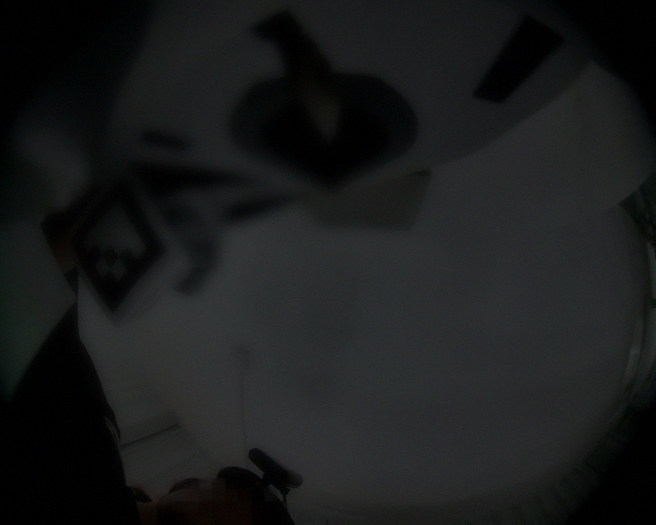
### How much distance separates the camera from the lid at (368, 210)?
~28.4 cm.

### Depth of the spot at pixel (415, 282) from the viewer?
~43.6 cm.

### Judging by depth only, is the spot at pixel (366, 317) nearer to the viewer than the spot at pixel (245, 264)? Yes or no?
Yes.

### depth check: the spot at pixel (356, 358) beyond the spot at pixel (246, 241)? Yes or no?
No.

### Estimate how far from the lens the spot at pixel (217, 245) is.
~75.2 cm.

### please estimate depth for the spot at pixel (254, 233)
~67.2 cm.

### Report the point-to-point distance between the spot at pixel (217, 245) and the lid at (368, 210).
~84.4 cm.

